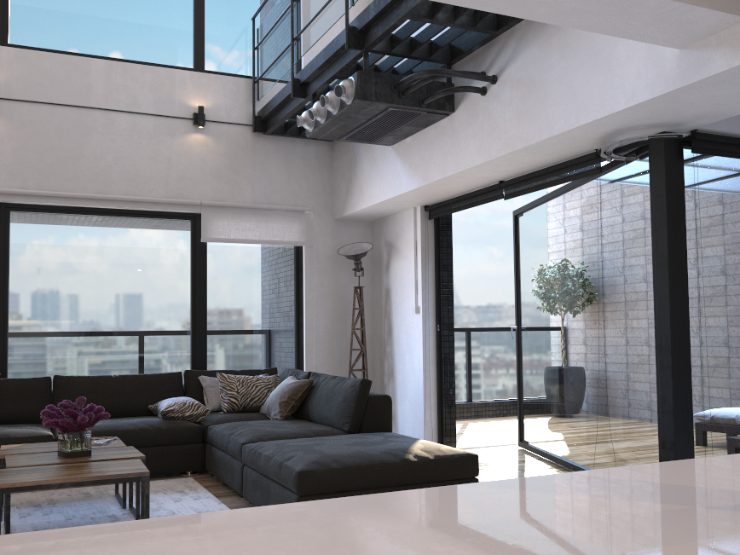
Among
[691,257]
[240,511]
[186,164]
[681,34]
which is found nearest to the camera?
[240,511]

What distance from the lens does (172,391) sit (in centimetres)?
592

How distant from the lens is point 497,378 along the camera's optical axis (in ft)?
29.8

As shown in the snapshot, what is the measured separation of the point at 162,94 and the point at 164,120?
23 cm

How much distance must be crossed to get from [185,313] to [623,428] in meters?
3.78

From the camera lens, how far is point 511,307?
44.1m

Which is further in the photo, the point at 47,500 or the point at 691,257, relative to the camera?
the point at 47,500

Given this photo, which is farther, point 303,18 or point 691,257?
point 303,18

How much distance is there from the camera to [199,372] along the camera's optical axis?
6.07 meters

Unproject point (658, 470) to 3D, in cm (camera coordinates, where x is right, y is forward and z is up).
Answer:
(55, 143, -37)

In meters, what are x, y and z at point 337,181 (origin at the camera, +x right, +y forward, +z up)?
(-0.31, 7.08, 0.90)

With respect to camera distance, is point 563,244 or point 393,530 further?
point 563,244

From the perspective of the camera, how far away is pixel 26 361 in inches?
238

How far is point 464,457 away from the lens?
3.87 m

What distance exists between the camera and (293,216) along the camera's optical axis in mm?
6974

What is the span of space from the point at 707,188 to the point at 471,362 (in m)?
4.98

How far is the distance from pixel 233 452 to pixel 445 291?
257cm

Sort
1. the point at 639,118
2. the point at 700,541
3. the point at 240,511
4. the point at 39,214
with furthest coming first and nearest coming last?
1. the point at 39,214
2. the point at 639,118
3. the point at 240,511
4. the point at 700,541

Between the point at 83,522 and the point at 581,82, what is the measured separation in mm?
3486

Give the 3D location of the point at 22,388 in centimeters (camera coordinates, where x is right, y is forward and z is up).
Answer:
(-253, 550, -81)

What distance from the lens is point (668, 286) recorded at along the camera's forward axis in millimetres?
4056

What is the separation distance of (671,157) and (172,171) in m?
4.15

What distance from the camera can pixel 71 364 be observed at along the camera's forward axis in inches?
243
